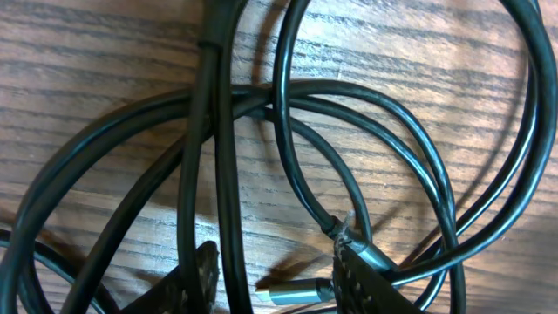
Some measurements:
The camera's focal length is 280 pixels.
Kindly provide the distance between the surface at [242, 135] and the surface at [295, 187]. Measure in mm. 26 mm
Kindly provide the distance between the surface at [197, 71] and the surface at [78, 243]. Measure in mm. 75 mm
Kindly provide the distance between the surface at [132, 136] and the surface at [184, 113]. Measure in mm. 17 mm
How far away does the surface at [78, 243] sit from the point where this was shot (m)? 0.099 m
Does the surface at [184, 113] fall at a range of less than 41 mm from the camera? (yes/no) no
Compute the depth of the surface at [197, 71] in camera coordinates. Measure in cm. 8.1 cm
